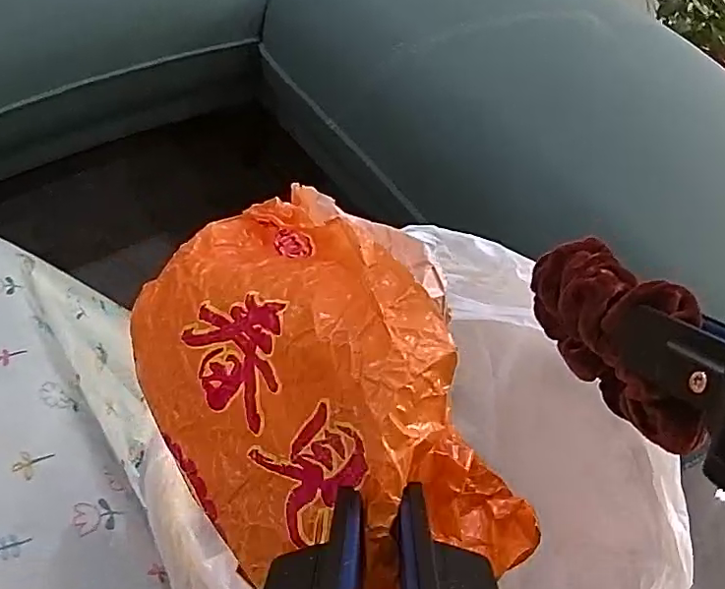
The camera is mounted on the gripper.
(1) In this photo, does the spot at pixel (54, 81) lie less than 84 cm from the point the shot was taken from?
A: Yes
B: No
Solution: A
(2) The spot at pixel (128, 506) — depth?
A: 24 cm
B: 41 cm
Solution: A
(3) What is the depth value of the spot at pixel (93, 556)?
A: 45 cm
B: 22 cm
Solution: B
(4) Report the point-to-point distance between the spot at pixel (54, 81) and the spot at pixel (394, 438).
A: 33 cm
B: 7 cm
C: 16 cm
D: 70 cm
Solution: D
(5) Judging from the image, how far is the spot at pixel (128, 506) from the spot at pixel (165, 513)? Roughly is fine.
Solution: 4 cm
